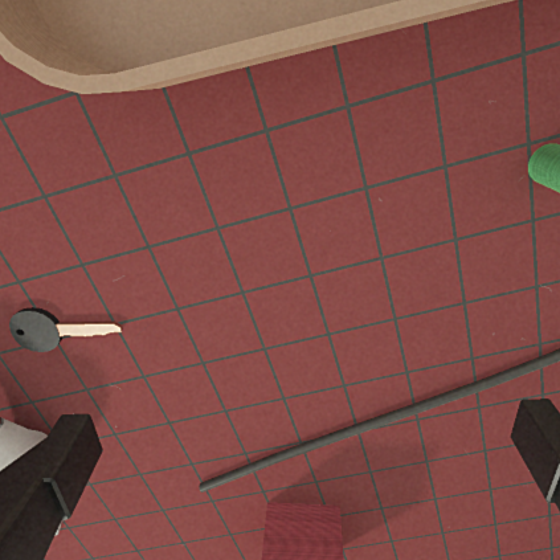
> Relative to the gripper, how far over to the left or right is the key? (Unit: mm) Digits only. Positive means right.
-126
> how far till the fingertips are even with the key
(Unit: mm) Digits only.
103
> how far ahead of the gripper tips is the cube at (302, 547) along its axis
(Unit: mm) Digits only.
70
> Along the gripper's forward direction, how far do the fingertips have left to the spot at (107, 152)? (Unit: mm) Digits only.
109
> how much to nudge the hand left or right for the spot at (107, 152)
(Unit: mm) Digits only. Use signs: + is right.
-81
> How should I move — left/right, up/down — so the gripper aims at the cube at (302, 547)? (Unit: mm) Digits only. Positive means right and up.
+0, -174
